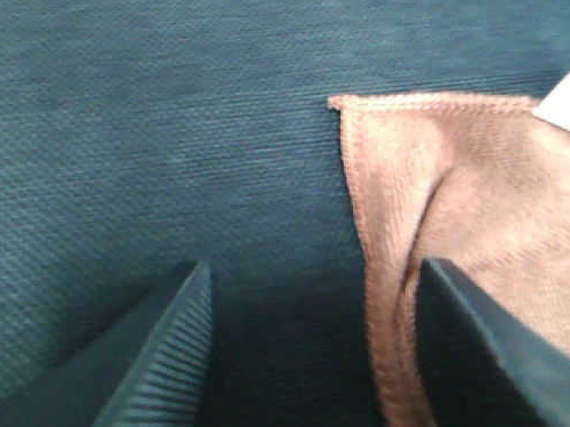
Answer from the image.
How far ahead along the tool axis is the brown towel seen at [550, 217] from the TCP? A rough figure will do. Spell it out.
Three centimetres.
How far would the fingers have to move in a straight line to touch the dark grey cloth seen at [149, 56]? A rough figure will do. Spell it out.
Eight centimetres.
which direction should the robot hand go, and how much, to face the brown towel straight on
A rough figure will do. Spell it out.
Right: six centimetres, up: one centimetre.
